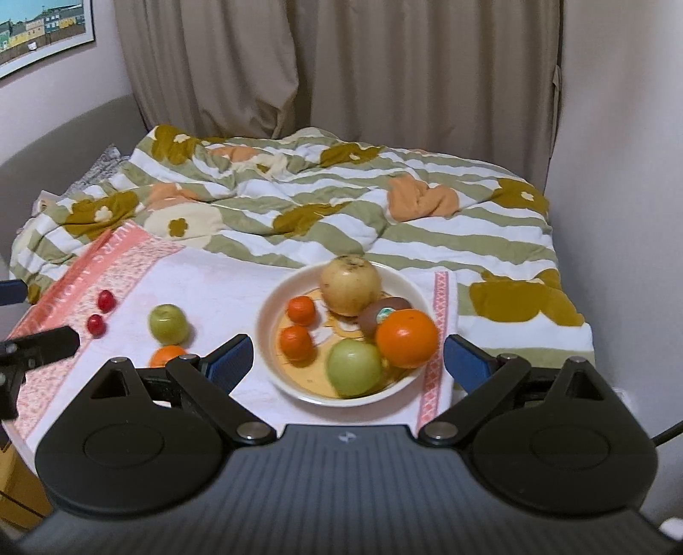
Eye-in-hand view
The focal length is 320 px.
Question: Edge to edge, how wide is the green apple at pixel column 354, row 366?
a: 54 millimetres
b: 98 millimetres
Answer: a: 54 millimetres

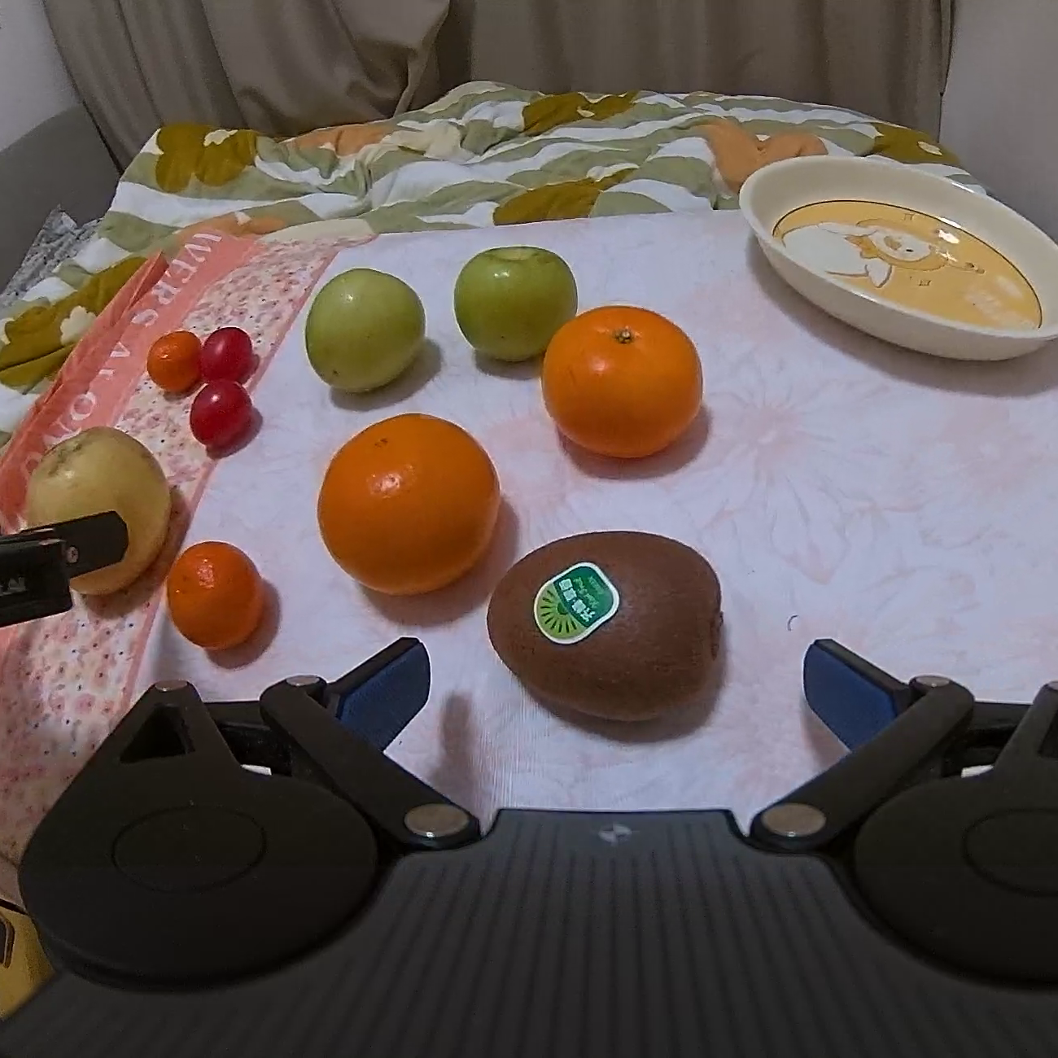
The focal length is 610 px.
Question: Edge to edge, how wide is the kiwi at pixel column 605, row 627?
a: 60 millimetres
b: 23 millimetres
c: 37 millimetres
Answer: a: 60 millimetres

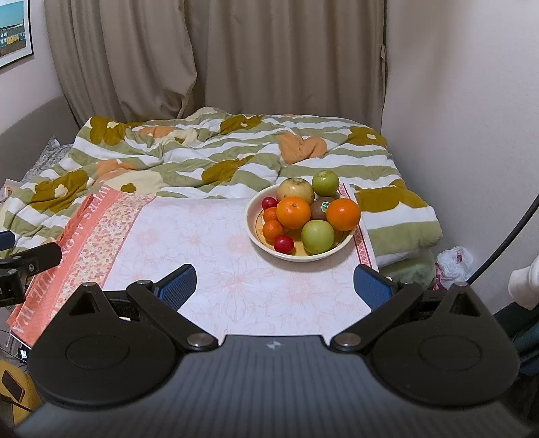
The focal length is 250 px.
Question: Edge to edge, how wide is the fruit at pixel column 294, row 212?
a: 91 millimetres
b: 56 millimetres
c: 34 millimetres
Answer: b: 56 millimetres

